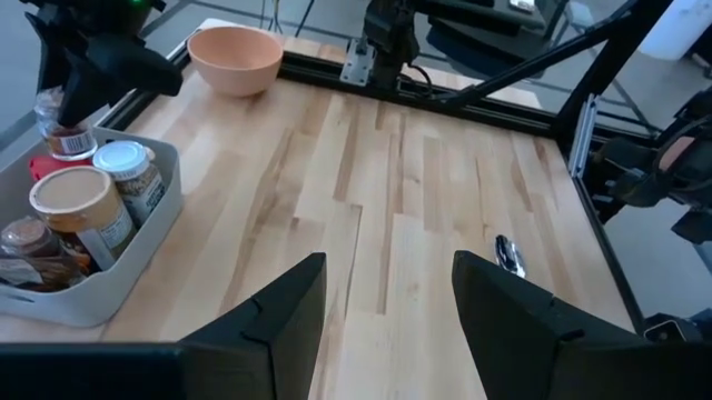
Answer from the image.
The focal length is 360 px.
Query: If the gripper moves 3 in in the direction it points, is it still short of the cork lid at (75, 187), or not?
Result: Yes
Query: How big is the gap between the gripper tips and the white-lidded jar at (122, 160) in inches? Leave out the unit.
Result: 13
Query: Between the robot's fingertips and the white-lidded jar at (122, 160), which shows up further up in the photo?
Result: The white-lidded jar at (122, 160)
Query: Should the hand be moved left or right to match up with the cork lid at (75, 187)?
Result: left
